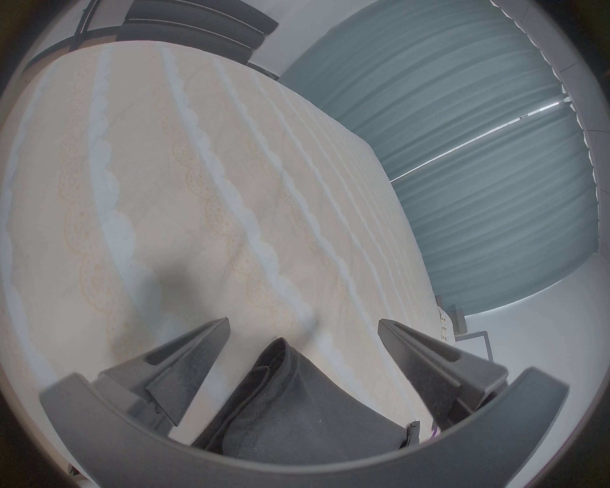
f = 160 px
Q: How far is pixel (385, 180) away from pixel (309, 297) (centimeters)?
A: 97.2 centimeters
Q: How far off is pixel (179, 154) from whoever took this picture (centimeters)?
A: 9.1 centimeters
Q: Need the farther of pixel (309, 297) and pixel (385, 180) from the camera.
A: pixel (385, 180)
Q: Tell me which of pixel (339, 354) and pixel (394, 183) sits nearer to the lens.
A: pixel (339, 354)
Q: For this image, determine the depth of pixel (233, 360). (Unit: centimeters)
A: 7.7 centimeters
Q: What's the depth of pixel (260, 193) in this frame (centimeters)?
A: 13.8 centimeters
